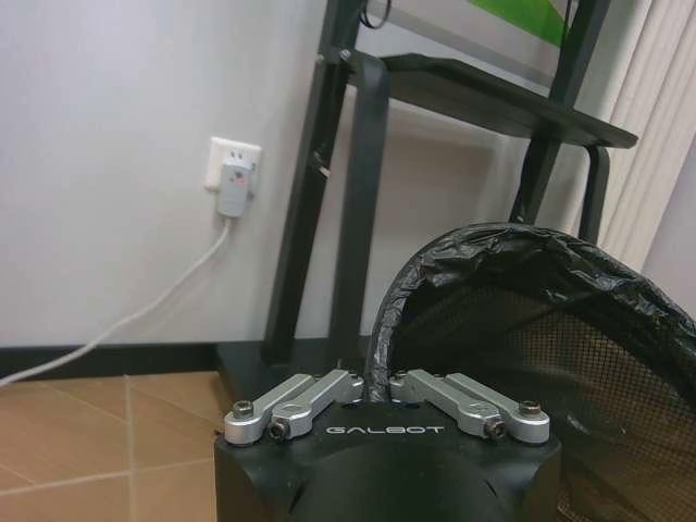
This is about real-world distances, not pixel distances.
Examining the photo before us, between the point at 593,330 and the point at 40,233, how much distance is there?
72.0 cm

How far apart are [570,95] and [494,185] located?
240 millimetres

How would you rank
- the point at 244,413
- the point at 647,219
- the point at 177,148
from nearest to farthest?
the point at 244,413
the point at 177,148
the point at 647,219

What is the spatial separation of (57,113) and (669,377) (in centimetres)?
74.1

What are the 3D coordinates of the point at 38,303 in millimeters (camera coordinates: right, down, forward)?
(-489, 57, 663)

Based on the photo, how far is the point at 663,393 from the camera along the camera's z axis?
0.793 ft

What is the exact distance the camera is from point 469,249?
0.248 metres

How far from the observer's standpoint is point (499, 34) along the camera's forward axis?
87.1 cm

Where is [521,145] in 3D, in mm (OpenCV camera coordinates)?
(402, -287, 1001)

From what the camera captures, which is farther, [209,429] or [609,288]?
[209,429]

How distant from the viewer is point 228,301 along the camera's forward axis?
31.71 inches

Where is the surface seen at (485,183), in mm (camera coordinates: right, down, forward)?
(314, -196, 993)

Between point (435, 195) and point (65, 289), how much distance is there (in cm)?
71.8

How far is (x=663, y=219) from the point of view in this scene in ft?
3.707

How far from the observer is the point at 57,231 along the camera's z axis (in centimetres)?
64.0

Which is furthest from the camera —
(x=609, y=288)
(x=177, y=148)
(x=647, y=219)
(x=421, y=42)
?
(x=647, y=219)

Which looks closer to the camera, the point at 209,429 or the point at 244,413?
the point at 244,413

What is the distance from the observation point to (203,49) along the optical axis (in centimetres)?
64.4

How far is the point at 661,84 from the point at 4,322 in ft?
4.386

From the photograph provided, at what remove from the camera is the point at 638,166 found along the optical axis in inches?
38.97

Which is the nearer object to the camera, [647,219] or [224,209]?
[224,209]

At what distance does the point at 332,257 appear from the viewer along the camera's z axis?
87.1 centimetres

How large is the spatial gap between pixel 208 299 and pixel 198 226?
0.140 meters
